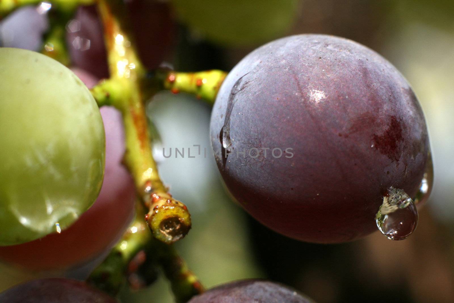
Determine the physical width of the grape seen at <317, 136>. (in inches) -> 0.7 inches
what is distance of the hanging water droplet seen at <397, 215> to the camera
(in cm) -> 5.3 centimetres
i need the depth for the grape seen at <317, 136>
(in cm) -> 5.2 centimetres
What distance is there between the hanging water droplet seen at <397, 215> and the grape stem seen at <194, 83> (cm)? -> 2.3 centimetres
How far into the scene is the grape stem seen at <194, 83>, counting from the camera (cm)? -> 6.4 centimetres
